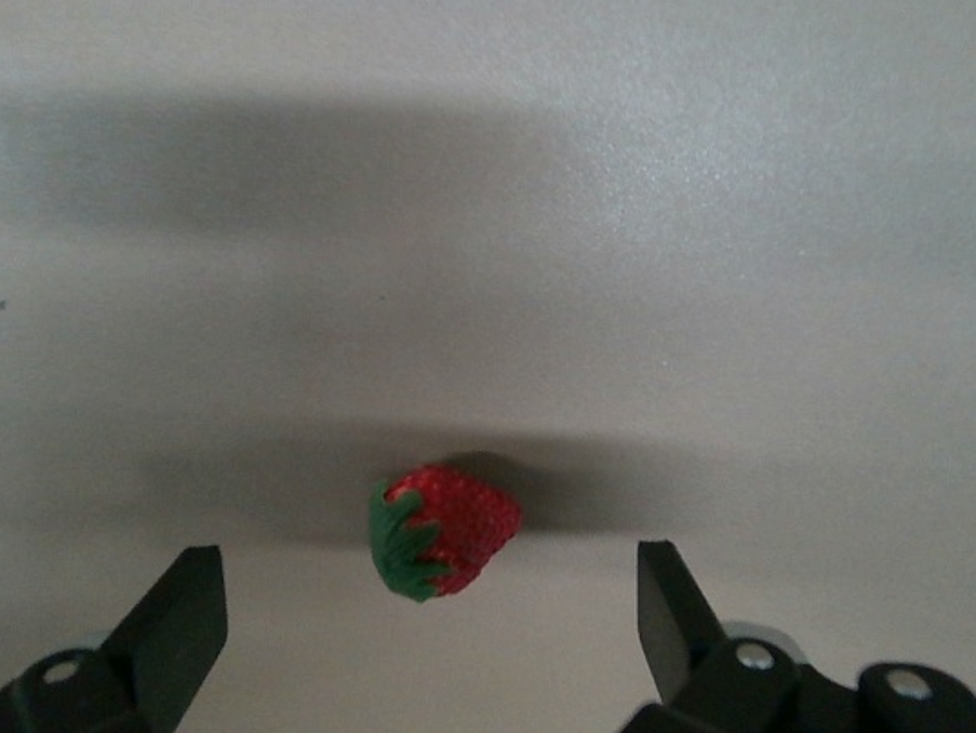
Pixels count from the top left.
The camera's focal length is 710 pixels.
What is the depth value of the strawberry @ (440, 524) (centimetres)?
About 17.2 cm
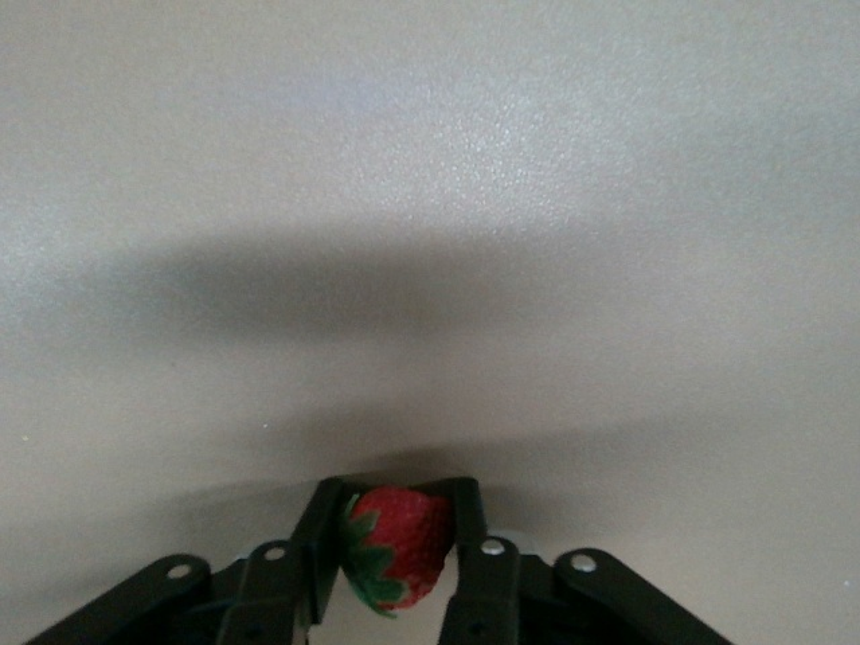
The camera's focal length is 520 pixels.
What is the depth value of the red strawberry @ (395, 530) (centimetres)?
About 13.5 cm
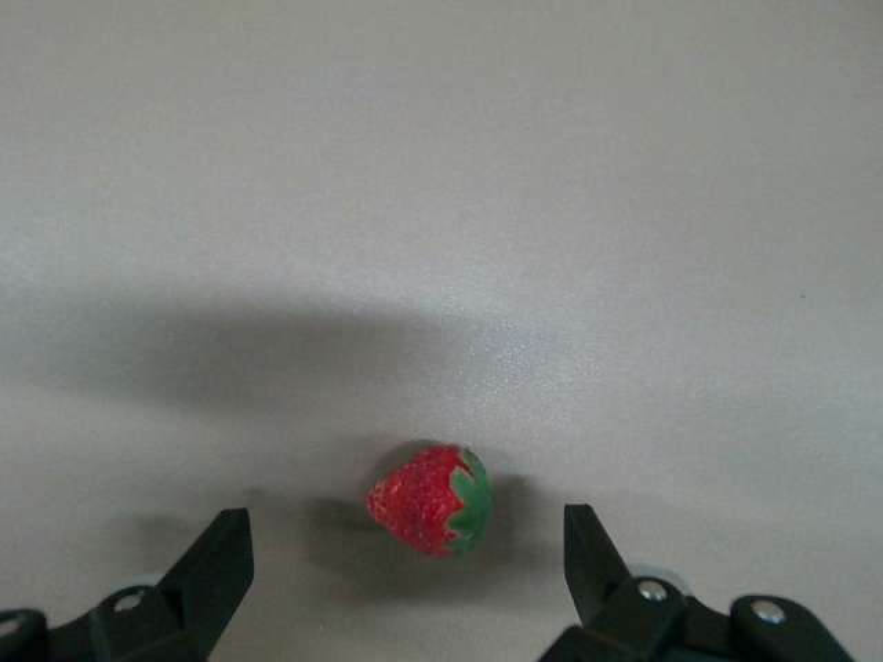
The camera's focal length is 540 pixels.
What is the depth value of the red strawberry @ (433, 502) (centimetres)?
About 15.2 cm
